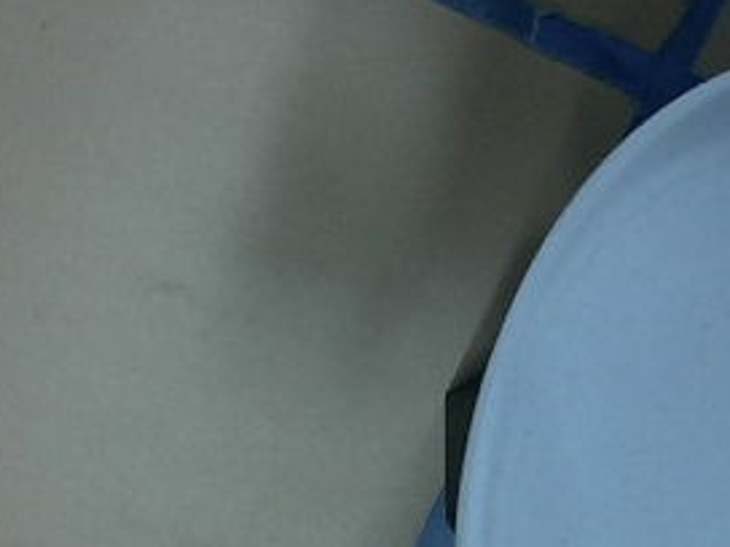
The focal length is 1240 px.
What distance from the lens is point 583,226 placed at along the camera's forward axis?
209 millimetres

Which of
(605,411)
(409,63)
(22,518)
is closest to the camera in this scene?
(605,411)

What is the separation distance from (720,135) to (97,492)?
0.171 m

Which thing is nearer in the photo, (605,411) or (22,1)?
(605,411)

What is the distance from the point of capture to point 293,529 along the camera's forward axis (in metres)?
0.306

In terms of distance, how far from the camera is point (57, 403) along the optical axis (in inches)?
11.88

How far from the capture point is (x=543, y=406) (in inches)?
8.74

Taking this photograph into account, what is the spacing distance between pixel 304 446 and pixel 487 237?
6.7 centimetres

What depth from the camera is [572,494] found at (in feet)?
0.752

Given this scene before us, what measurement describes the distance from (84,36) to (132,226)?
0.043 m

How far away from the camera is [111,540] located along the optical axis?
30.9cm

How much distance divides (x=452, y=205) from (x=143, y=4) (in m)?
0.081

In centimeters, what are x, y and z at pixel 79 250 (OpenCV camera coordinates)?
(-6.5, -0.5, 29.4)

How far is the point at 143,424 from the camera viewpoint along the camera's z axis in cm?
30.2

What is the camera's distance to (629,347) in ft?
0.768

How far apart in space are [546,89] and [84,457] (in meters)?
0.140

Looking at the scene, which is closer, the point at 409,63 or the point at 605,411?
the point at 605,411

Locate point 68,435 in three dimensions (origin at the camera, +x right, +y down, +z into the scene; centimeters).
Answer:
(-7.1, 3.9, 30.4)

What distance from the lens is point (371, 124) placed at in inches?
11.19

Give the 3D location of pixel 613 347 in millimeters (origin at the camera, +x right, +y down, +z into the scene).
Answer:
(47, 14, 232)

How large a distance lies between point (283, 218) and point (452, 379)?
0.180 ft

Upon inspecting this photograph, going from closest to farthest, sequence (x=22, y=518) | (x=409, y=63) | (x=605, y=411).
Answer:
(x=605, y=411)
(x=409, y=63)
(x=22, y=518)
